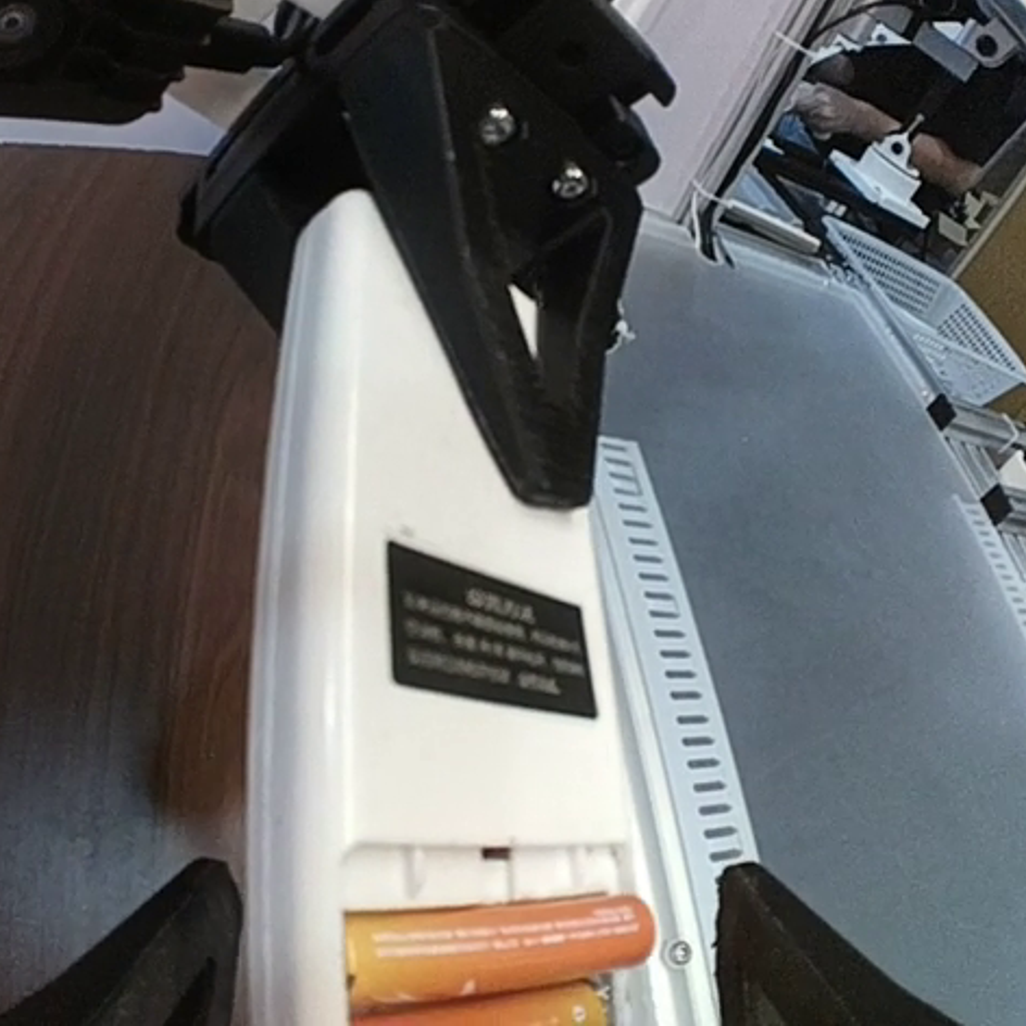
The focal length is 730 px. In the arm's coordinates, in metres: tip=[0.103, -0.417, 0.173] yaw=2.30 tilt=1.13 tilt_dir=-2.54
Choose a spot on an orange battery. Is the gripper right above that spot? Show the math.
Orange battery: at (429, 955)
Where the gripper would land: (477, 905)
Offset right in the picture ~ -0.014 m
Offset up in the picture ~ -0.011 m
Picture right, in the arm's axes = (cos(yaw), sin(yaw)) = (cos(2.30), sin(2.30)) = (-0.666, 0.746)
Picture up, in the arm's axes = (-sin(yaw), cos(yaw)) = (-0.746, -0.666)
Move = offset right * picture right + offset up * picture up = -0.014 * (-0.666, 0.746) + (-0.011) * (-0.746, -0.666) = (0.018, -0.003) m
New position = tip + move = (0.103, -0.417) + (0.018, -0.003) = (0.121, -0.420) m
Distance to move = sqrt(0.018**2 + (-0.003)**2) = 0.018 m
Lined up (within 0.02 m)? 0.018 < 0.02, so yes
